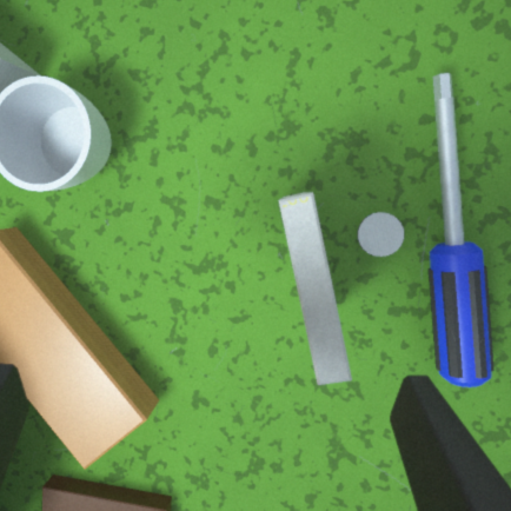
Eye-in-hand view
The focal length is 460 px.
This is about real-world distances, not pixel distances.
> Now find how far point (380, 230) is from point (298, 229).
0.088m
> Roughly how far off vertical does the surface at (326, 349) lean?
90 degrees
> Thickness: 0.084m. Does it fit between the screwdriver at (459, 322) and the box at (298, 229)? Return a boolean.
false
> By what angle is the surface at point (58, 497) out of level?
1 degree
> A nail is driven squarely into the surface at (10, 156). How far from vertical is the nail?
86 degrees
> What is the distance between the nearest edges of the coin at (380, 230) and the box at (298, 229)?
0.019m
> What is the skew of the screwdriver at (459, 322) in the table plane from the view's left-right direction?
84 degrees
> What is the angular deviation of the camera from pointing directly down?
9 degrees
